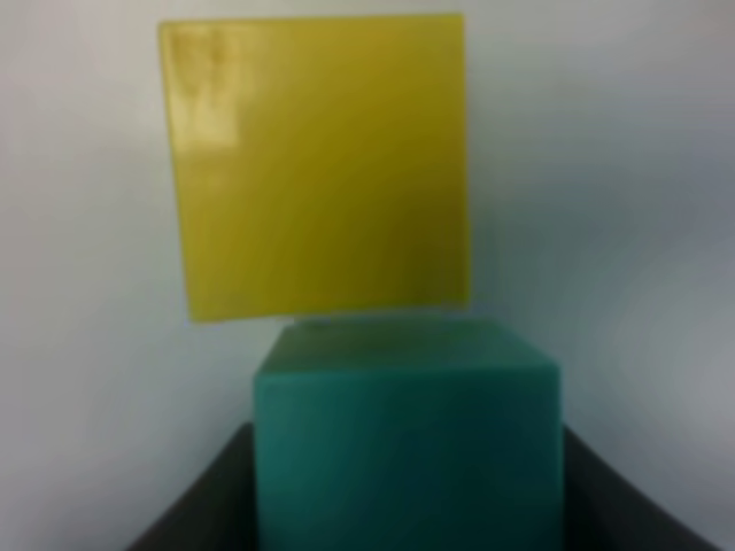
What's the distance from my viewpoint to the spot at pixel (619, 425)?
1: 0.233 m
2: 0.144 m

2

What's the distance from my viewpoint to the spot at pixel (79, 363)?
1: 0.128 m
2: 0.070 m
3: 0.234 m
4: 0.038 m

1

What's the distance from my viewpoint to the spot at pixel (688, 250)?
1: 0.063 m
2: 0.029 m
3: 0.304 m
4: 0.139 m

4

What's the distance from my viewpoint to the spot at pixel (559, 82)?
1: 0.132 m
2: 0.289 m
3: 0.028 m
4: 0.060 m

1

